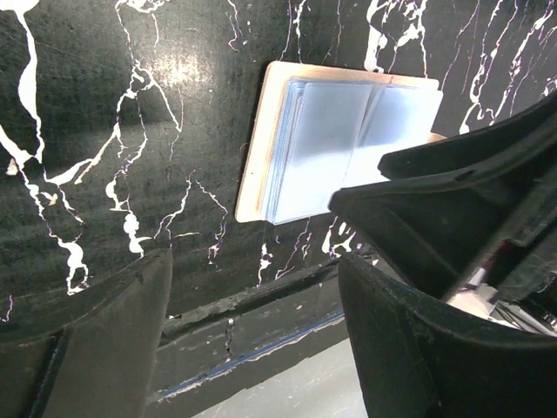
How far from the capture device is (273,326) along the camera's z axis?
0.361m

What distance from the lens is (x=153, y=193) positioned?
0.683 ft

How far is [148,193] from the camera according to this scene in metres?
0.206

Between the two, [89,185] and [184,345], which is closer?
[89,185]

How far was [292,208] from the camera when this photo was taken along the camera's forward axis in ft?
0.863

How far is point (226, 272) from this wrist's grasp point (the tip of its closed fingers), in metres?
0.134

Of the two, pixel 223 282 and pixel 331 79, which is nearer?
pixel 331 79

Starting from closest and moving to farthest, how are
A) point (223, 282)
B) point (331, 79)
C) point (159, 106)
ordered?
point (159, 106) < point (331, 79) < point (223, 282)

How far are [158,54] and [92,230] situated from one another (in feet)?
0.323

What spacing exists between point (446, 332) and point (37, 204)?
182mm

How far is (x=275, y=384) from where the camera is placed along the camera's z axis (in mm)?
420

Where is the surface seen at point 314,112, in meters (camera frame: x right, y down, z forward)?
(0.022, -0.058, 0.231)

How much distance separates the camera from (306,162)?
24.7 centimetres

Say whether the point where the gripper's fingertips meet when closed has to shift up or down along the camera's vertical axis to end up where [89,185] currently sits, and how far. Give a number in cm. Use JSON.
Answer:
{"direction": "up", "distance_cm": 3.1}

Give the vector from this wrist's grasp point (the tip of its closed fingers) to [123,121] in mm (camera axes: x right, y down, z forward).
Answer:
(-65, -61, 29)

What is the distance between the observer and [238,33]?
18.8 cm

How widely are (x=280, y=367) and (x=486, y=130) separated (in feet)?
1.018

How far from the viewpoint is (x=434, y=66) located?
28.5 cm

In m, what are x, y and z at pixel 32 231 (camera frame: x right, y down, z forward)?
(-0.123, 0.011, 0.180)

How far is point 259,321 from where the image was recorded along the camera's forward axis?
342 mm

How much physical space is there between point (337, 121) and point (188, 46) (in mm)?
107

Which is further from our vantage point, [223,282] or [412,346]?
[223,282]

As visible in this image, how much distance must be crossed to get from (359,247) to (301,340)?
0.118 metres

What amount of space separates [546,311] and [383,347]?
44.0 cm

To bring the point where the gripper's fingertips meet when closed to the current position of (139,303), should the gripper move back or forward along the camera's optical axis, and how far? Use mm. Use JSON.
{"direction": "back", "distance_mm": 38}

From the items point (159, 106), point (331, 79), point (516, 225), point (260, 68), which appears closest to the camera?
point (516, 225)

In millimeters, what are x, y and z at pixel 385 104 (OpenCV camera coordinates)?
(74, -73, 266)
